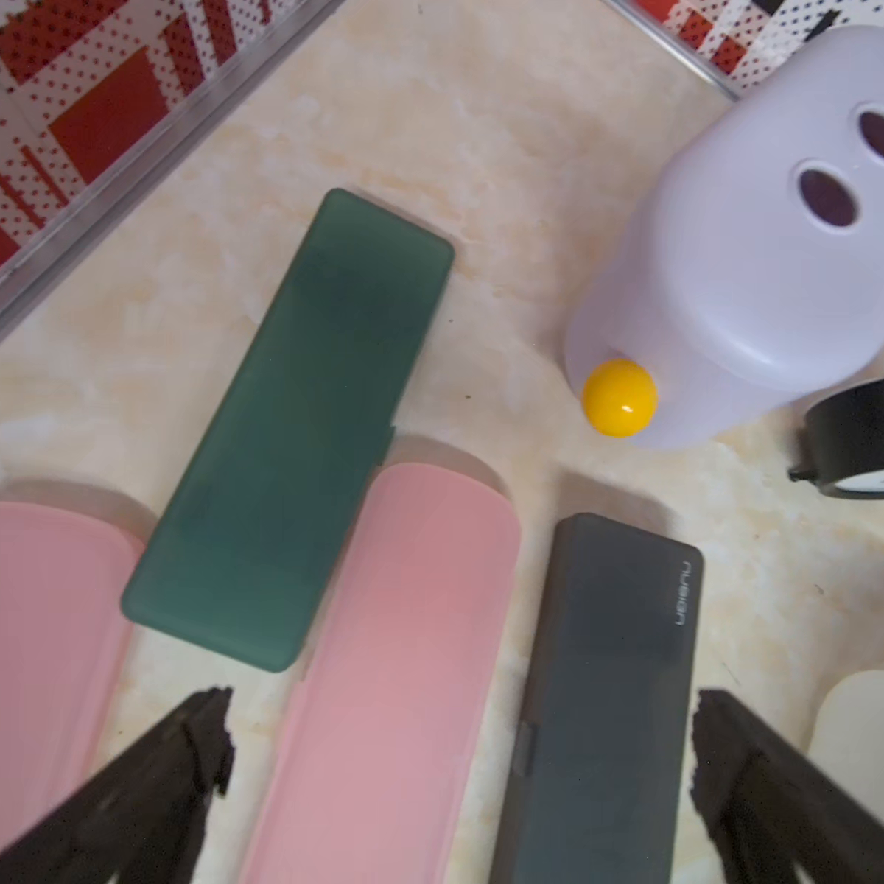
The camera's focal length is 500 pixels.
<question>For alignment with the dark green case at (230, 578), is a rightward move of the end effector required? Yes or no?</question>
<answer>no</answer>
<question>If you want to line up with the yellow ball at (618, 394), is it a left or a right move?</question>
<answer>Hmm, right.</answer>
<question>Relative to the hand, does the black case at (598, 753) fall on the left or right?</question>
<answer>From what I can see, right.</answer>
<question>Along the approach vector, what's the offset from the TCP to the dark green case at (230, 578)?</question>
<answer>Looks like 8.7 centimetres.</answer>
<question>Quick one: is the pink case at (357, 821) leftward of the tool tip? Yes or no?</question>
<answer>yes</answer>
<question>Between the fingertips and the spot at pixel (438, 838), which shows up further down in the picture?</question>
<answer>In the picture, the spot at pixel (438, 838) appears further down.</answer>
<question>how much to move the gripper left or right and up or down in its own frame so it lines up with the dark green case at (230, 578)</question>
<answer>Move the gripper 8.8 centimetres left and 4.6 centimetres down.</answer>
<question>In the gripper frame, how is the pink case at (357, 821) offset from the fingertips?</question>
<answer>The fingertips will meet the pink case at (357, 821) after a gripper-frame move of 4.1 centimetres left, 13.7 centimetres down and 5.4 centimetres forward.</answer>
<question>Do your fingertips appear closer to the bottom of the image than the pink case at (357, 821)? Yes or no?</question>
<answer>No.</answer>
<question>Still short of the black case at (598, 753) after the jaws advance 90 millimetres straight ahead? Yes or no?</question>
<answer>no</answer>
